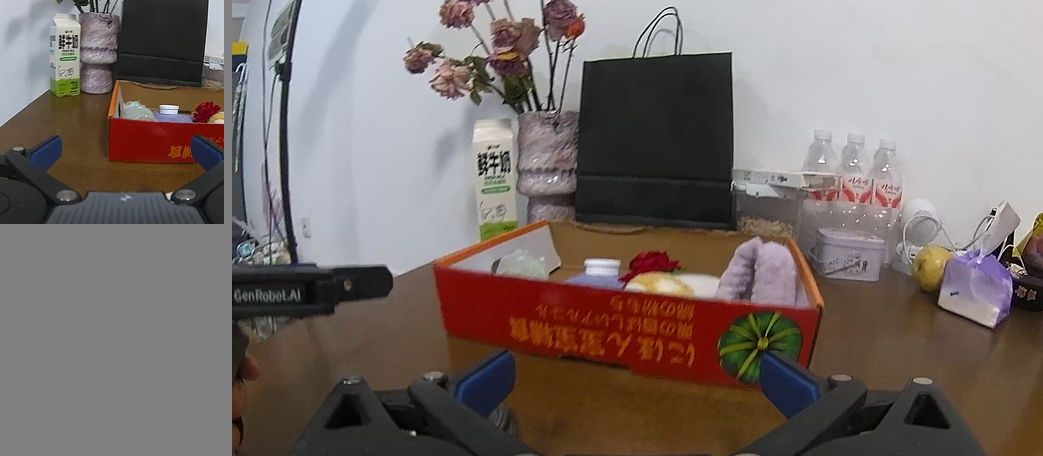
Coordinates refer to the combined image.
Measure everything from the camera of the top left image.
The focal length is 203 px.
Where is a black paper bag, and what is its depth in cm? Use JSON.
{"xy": [163, 41], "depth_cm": 57.5}
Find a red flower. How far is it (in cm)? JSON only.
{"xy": [207, 110], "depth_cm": 36.2}
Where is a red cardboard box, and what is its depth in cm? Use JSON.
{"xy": [150, 141], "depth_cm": 27.0}
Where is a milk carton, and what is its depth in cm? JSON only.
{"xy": [65, 58], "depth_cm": 53.9}
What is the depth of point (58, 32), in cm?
51.1
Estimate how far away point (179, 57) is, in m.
0.58
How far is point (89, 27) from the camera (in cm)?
55.3
